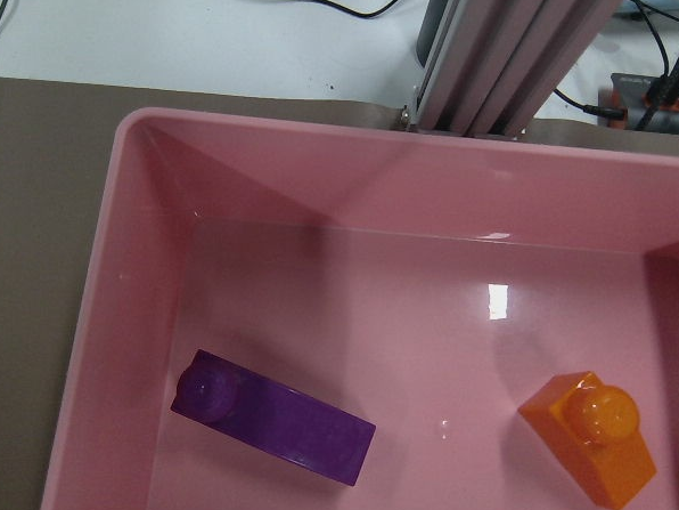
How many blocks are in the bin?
Two

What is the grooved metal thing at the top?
An aluminium extrusion post

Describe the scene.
A pink plastic bin holds a purple block and an orange block, each with a rounded knob on it. Behind the bin are a grooved metal post, some black cables and a white surface, with a brown-grey surface to the left.

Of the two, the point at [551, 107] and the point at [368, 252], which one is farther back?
point at [551, 107]

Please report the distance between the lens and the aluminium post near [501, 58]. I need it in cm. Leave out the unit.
25.1

